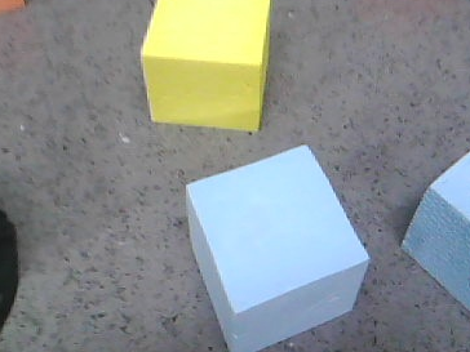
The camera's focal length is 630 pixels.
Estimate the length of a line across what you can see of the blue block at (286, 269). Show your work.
Actual size ≈ 7.8 cm
Opposite edges: (249, 165), (307, 328)
Size in the image = sqrt((307 - 249)^2 + (328 - 165)^2) = 173 px
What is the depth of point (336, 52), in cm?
40.6
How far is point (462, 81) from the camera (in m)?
0.392
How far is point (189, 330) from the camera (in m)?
0.290
